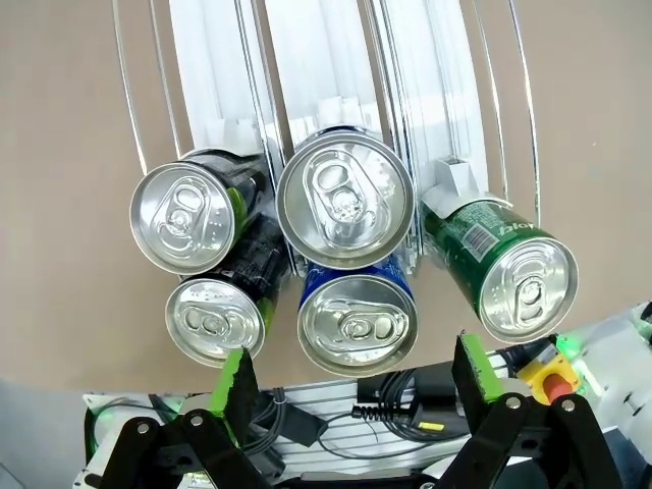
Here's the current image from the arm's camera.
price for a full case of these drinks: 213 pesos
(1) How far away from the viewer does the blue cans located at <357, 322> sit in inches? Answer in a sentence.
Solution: The z-distance from the camera to the blue cans located at <357, 322> is 5.9 inches.
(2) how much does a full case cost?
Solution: a full case costs 213 pesos.
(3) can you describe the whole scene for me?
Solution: five drink cans with silver tops sit at the ends of clear lanes with thin metal rails, over a plain tan surface. two are dark, two are in the middle with blue on the lower one, and a green one is on the right. along the bottom there's a black gripper with green tips, some black cables and a red button on a yellow base.
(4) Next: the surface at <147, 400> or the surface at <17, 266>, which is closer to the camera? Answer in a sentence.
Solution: Of the surface at <17, 266> and the surface at <147, 400>, the one nearer the lens is the surface at <17, 266>.
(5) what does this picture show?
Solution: it shows five drink cans seen from the top, sitting at the ends of some clear and metal lanes with a black and green gripper below them.
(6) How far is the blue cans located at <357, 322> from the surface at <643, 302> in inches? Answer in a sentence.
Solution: The 3D distance between the blue cans located at <357, 322> and the surface at <643, 302> comes to 14.9 inches.
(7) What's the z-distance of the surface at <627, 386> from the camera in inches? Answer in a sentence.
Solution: The surface at <627, 386> has a depth from the camera of 14.5 inches.
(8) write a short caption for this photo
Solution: drink cans lined up in clear dispenser lanes in front of a robot gripper.
